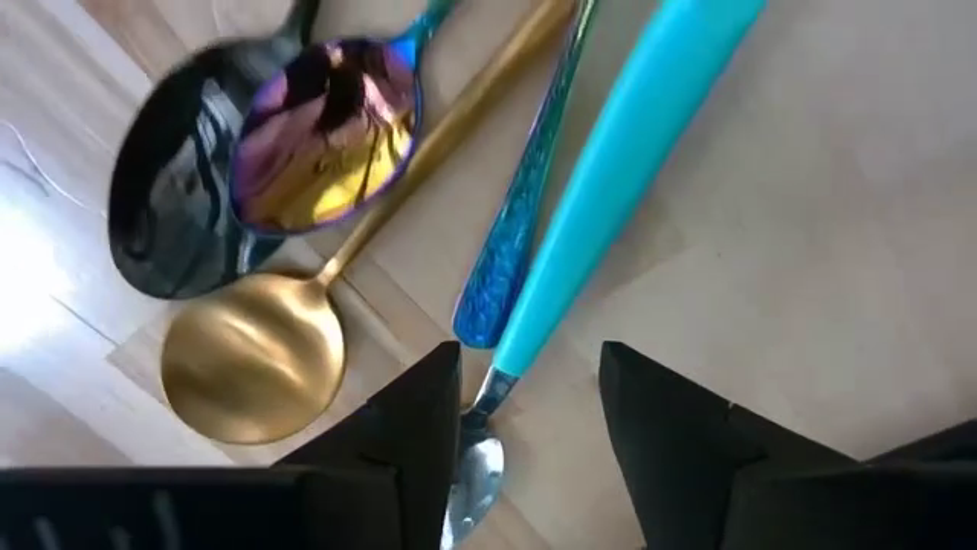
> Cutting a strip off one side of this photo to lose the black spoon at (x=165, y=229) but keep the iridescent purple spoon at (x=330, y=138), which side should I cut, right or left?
Left.
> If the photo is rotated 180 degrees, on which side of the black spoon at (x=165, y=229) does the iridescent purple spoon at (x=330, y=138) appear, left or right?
Left.
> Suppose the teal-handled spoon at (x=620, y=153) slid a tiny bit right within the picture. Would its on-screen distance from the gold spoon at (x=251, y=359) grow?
Yes.
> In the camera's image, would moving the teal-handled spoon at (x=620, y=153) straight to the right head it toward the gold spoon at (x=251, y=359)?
No.
